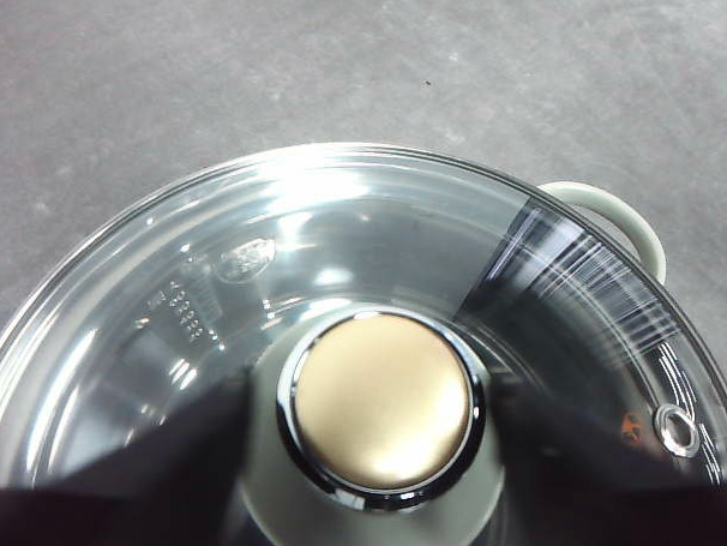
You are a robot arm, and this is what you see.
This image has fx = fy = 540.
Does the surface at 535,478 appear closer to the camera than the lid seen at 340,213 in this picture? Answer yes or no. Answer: yes
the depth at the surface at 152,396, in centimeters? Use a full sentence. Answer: Measured from the camera, the surface at 152,396 is 21 cm away.
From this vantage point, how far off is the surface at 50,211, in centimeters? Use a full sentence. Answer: In camera coordinates, the surface at 50,211 has a depth of 36 cm.
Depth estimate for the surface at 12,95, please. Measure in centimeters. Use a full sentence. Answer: The surface at 12,95 has a depth from the camera of 42 cm.
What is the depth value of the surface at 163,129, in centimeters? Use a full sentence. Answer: The surface at 163,129 has a depth from the camera of 40 cm.
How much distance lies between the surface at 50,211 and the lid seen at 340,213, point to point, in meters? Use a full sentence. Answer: The lid seen at 340,213 lies at a distance from the surface at 50,211 of about 0.24 m.
